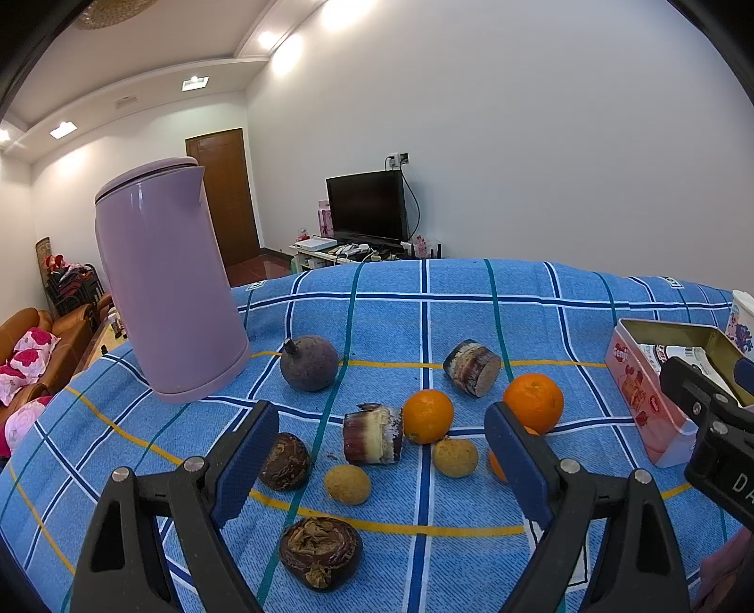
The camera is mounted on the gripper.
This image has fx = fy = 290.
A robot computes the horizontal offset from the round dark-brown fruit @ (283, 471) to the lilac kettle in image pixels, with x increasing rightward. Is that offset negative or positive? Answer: negative
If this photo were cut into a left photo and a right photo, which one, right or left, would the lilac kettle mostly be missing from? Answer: right
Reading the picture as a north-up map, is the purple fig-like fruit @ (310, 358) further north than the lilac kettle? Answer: no
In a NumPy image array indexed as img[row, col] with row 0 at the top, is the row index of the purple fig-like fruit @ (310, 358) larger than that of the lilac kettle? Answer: yes
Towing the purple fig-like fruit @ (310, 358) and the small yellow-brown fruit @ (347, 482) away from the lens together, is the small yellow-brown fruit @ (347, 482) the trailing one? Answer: yes
